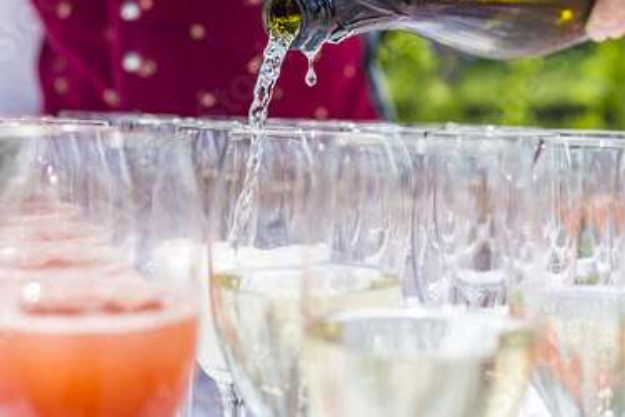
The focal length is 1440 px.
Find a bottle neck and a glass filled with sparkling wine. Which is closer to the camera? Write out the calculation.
Bottle neck: pixel (339, 4), depth ~ 72.4 cm
Glass filled with sparkling wine: pixel (285, 256), depth ~ 61.1 cm
Comparison: 61.1 < 72.4
Answer: glass filled with sparkling wine
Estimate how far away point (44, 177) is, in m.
0.55
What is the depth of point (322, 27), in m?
0.71
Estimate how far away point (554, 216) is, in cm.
64.2
